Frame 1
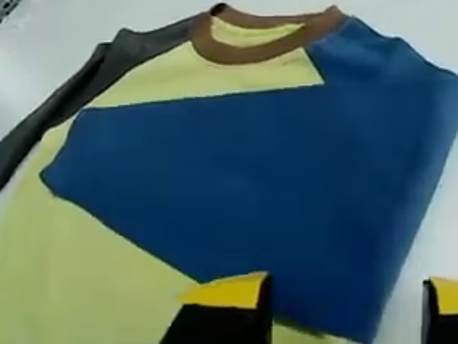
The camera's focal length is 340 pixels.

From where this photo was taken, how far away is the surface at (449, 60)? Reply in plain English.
I'd say 169 mm.
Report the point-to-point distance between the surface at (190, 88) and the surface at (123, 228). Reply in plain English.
That's roughly 113 mm.
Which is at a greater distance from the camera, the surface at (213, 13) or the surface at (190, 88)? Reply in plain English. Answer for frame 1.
Probably the surface at (213, 13).
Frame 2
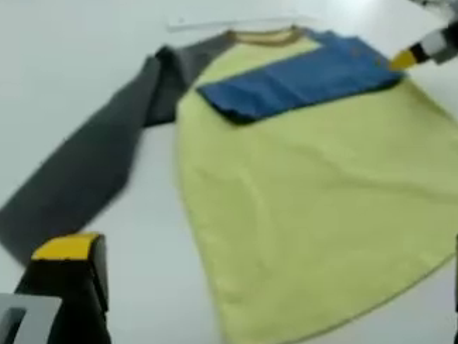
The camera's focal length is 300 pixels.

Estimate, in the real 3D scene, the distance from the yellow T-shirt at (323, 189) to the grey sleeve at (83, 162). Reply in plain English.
Estimated: 232 mm.
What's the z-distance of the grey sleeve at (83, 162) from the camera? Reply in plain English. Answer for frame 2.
About 279 mm.
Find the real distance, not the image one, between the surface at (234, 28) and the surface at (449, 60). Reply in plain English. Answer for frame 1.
They're about 178 mm apart.
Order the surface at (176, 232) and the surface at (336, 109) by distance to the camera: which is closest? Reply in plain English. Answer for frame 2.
It looks like the surface at (176, 232) is nearer.
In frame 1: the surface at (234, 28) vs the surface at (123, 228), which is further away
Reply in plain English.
The surface at (234, 28).
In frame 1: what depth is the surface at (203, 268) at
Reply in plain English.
That's 167 mm.
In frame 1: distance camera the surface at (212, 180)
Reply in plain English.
Somewhere near 192 mm.
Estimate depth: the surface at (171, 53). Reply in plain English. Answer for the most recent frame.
I'd say 381 mm.
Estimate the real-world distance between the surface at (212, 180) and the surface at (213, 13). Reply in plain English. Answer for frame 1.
Estimated: 189 mm.
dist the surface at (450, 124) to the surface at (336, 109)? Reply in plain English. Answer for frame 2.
My estimate is 167 mm.
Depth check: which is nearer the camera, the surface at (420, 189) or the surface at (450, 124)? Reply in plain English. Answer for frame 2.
The surface at (420, 189) is nearer the lens.
